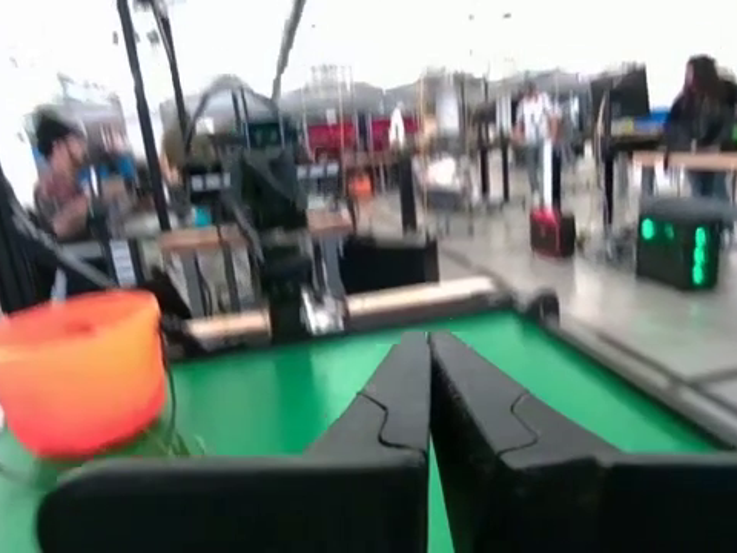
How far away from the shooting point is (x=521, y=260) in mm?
4263

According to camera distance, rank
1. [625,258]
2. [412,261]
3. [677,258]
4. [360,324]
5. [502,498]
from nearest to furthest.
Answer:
1. [502,498]
2. [360,324]
3. [412,261]
4. [677,258]
5. [625,258]

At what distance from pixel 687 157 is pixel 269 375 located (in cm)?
346.4

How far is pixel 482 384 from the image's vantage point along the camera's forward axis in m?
0.078

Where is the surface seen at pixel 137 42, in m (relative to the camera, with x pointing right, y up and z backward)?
(-0.999, 1.014, -2.150)

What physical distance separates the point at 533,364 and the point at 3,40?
15.267 feet

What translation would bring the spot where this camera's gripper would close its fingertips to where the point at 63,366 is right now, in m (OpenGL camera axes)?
(-0.302, -0.068, -0.368)

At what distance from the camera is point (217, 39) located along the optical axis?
441.7cm

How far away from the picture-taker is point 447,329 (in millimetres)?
768

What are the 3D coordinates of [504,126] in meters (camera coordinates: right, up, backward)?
(1.363, 1.501, -4.968)

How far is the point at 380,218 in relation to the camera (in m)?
4.882

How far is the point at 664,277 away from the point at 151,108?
316.3cm

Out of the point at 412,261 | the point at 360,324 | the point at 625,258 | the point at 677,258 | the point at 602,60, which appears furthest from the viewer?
the point at 602,60

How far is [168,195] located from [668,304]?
285.1 cm

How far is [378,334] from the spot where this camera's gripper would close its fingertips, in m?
0.670

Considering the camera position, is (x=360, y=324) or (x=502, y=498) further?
(x=360, y=324)

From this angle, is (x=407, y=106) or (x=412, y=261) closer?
(x=412, y=261)

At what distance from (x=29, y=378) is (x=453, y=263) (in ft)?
13.235

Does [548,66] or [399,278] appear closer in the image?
[399,278]

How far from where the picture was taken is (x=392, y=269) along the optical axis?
2788mm

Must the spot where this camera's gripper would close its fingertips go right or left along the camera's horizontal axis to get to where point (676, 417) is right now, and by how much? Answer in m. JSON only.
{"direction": "right", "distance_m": 0.285}

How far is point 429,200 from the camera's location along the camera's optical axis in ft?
17.115

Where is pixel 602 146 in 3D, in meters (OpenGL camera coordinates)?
(1.814, 1.005, -3.819)

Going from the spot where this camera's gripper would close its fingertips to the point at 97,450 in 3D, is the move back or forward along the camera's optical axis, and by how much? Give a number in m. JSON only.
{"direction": "forward", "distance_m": 0.414}

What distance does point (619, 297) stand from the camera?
3.207 metres

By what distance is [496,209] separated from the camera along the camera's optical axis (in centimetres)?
522.6

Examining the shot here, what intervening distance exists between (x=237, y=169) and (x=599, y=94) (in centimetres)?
392.3
